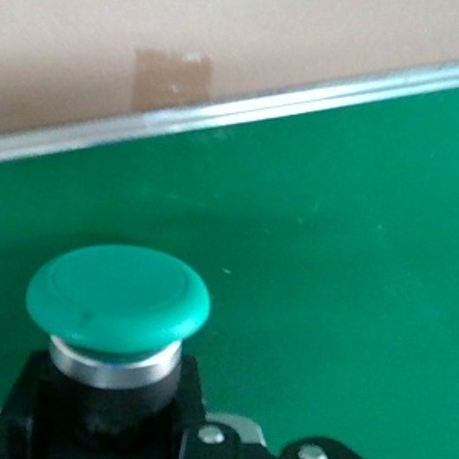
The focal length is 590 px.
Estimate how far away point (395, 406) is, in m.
0.188
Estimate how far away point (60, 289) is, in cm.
12.8
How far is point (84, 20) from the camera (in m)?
0.215
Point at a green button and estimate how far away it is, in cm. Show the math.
Pixel: (112, 299)
Endpoints: (26, 299), (208, 299)
Span in the image = 208 − 26 = 182 px
Physical span ≈ 3.9 cm
Distance from the camera = focal length × physical span / span in the image = 590 × 3.9 / 182 = 12.6 cm
